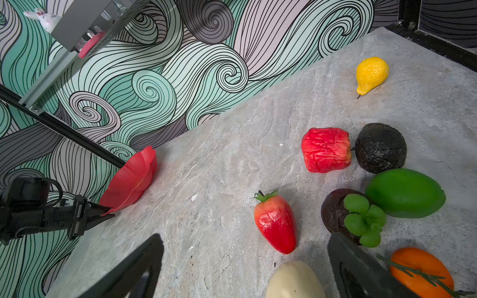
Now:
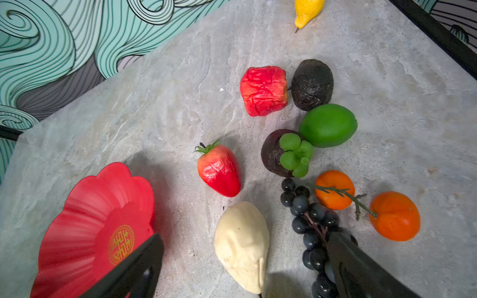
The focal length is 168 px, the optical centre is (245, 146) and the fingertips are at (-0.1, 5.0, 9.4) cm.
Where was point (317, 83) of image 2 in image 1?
[386, 146]
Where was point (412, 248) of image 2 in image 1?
out of view
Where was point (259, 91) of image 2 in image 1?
[321, 149]
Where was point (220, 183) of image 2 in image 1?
[275, 235]
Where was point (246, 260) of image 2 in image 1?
out of view
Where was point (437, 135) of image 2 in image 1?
out of view
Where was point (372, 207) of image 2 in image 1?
out of view
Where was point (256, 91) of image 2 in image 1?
[317, 149]
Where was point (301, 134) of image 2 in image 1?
[369, 197]
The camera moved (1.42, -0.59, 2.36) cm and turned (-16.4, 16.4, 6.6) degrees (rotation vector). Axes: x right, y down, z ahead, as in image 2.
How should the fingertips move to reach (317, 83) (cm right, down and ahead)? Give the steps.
In image 1: (386, 146)
Lens distortion: small
With the camera's turn undone = (386, 146) rotated by (16.4, -16.4, -6.6) degrees = (320, 89)
Shift in y = 89 − 83 = 6 px, too small to triangulate
Depth ≈ 21.3 cm
Right of the camera ≈ 9.2 cm
Down from the camera ≈ -7.6 cm
Offset = (right, down, depth) − fingertips = (9.2, -7.6, 21.3) − (-0.1, 5.0, 9.4) = (9.3, -12.6, 11.9) cm
Between the fingers? no
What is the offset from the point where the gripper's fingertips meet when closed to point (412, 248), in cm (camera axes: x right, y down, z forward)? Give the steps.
In image 1: out of view, so can't triangulate
Depth ≈ 17.2 cm
Right of the camera ≈ 17.2 cm
Down from the camera ≈ 9.8 cm
Offset = (right, down, depth) − fingertips = (17.2, 9.8, 17.2) − (-0.1, 5.0, 9.4) = (17.3, 4.8, 7.8) cm
Between the fingers? no
